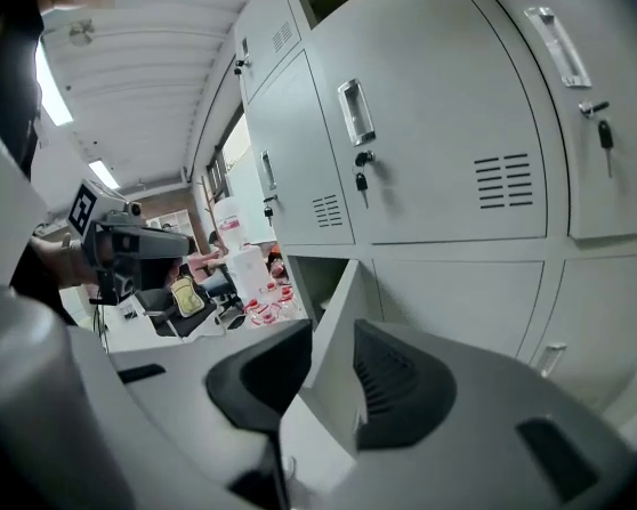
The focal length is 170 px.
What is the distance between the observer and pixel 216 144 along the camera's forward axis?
2.640m

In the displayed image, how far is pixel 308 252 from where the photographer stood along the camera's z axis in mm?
439

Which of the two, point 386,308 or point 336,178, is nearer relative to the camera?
point 336,178

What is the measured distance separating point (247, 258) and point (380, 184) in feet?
4.771

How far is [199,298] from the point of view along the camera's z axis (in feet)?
4.839

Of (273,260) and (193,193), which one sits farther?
(193,193)

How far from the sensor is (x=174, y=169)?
11.016 feet

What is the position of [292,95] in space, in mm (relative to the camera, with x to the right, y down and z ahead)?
(-59, -333, 276)

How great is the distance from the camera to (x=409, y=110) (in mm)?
164

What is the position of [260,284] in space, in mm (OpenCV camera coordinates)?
(-531, 277, 1559)

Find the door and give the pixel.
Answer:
(341, 304)

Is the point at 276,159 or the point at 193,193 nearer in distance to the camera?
the point at 276,159

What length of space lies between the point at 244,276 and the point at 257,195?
4.000 feet

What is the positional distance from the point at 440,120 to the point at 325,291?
568 millimetres

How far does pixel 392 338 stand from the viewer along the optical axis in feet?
0.263

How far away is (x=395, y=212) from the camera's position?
242mm

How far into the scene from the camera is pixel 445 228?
0.199m

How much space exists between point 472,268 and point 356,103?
29.9cm
